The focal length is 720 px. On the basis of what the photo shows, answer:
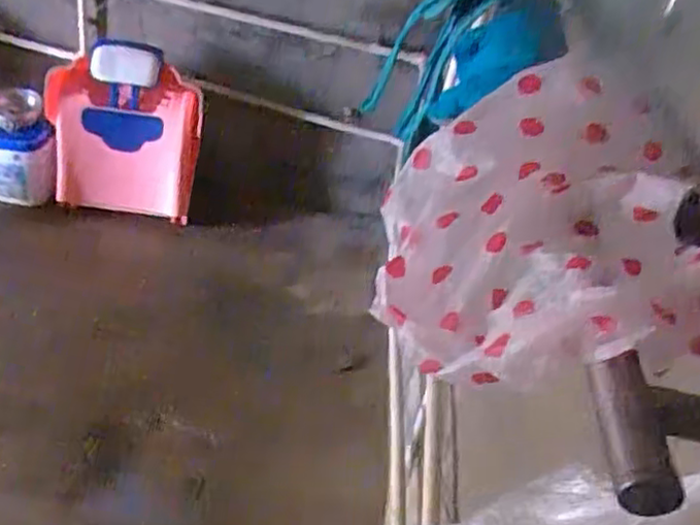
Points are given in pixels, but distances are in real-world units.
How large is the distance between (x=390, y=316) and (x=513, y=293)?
5.2cm

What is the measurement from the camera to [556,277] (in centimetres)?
29.6

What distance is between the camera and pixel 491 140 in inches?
13.21

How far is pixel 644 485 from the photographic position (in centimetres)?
23.2

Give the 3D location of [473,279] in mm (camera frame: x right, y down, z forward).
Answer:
(53, 7, 320)

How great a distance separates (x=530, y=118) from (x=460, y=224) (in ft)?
0.190

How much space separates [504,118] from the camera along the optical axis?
33.6 centimetres

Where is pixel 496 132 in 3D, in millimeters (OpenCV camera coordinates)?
(65, -59, 335)

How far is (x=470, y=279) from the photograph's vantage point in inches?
12.60

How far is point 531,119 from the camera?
33.4cm

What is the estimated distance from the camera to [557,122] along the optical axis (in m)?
0.332

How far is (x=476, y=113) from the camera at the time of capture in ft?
1.130

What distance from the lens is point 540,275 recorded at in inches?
11.99

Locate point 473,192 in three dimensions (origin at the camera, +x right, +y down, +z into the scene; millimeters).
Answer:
(54, -31, 329)

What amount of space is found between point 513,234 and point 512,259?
0.011 m
